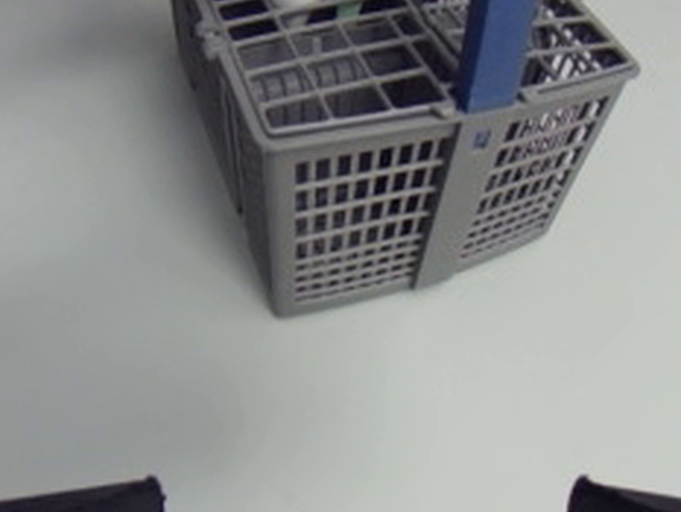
[request] The point at (x=208, y=171) vs the point at (x=191, y=504): is the first one farther from the camera?
[reply] yep
[request] I want the one farther from the camera, the point at (x=337, y=168) or the point at (x=311, y=431).
[reply] the point at (x=311, y=431)
[request] How far is the point at (x=229, y=367) from where the picture was taken?
[reply] about 0.283 metres
[request] Depth to the point at (x=656, y=419), please.
[reply] about 0.277 metres
[request] Could you estimate how far the point at (x=337, y=405) is from the camera?
[reply] about 0.276 metres
[request] dist the point at (x=191, y=504) to the point at (x=337, y=405)?
[reply] about 0.074 metres
[request] Kindly provide the distance between the point at (x=208, y=171) and the point at (x=337, y=168).
[reply] about 0.142 metres
